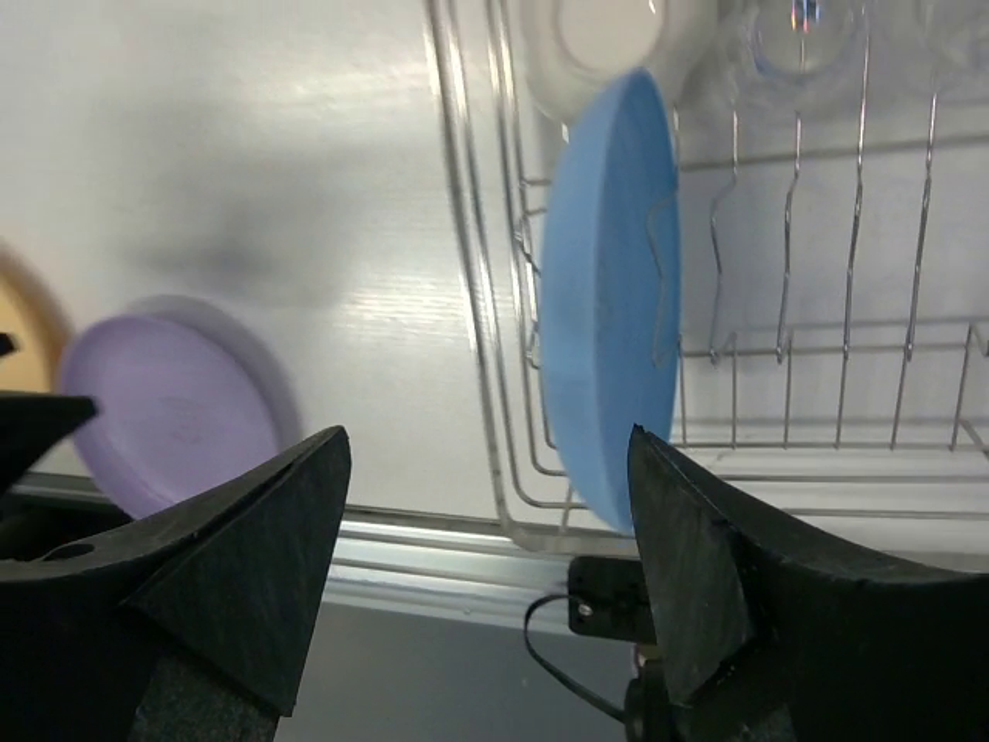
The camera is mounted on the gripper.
Toward the silver dish rack at (x=464, y=232) in the image: is the white bowl at (x=612, y=39) moved up or down?

down

Would carrying the blue plate at (x=612, y=340) to the silver dish rack at (x=464, y=232) move it farther from the camera or closer to the camera?

farther

Which horizontal direction, as seen in the wrist camera image, should the white bowl at (x=612, y=39) be moved so it's aligned with the gripper?

left

In the image, does the white bowl at (x=612, y=39) appear up or down from the blue plate at (x=612, y=340)?

up

Determine whether the gripper fingers lie to the left or right of the blue plate at (x=612, y=340) in image coordinates.

left

Is moving left what the silver dish rack at (x=464, y=232) must do to come in line with the stationary gripper?

no

